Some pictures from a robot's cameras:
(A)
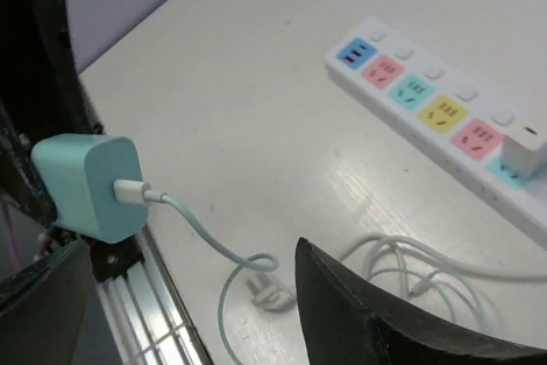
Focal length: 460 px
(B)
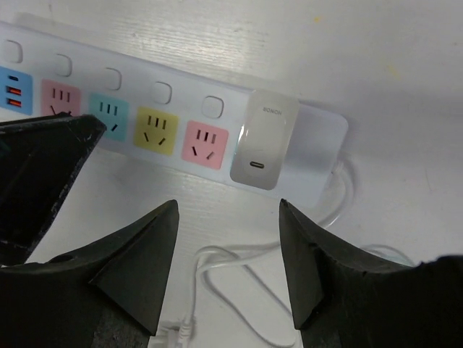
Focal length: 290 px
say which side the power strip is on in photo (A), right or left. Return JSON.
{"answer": "right"}
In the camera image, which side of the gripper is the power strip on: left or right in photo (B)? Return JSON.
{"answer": "left"}
